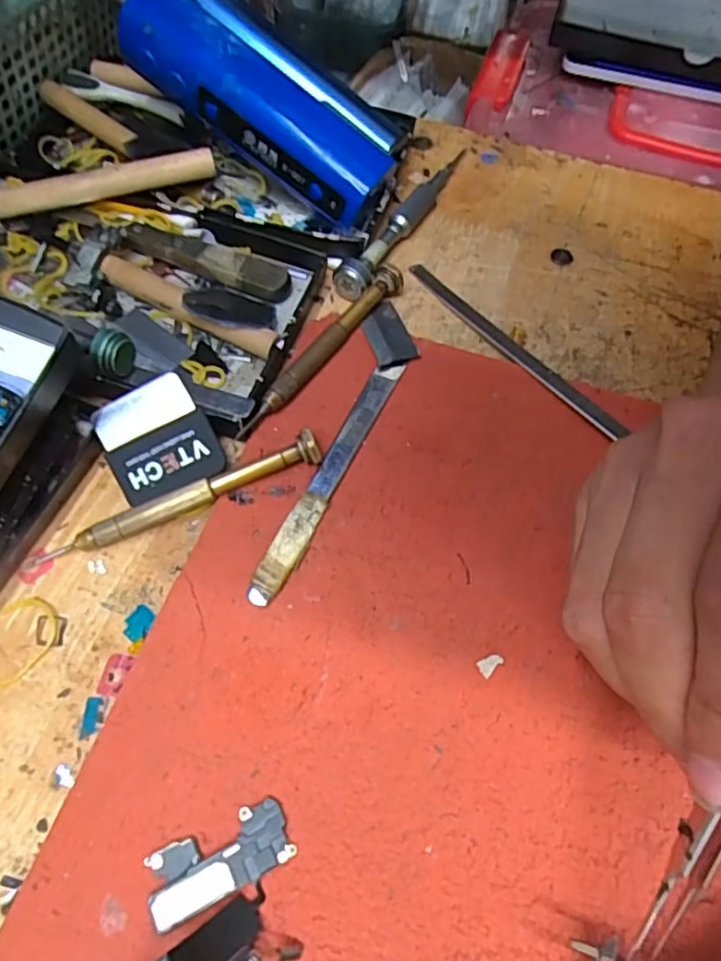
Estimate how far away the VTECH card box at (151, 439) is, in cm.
23.0
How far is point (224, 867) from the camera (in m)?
0.172
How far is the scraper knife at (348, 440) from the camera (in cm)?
24.4
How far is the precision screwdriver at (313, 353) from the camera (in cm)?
26.0
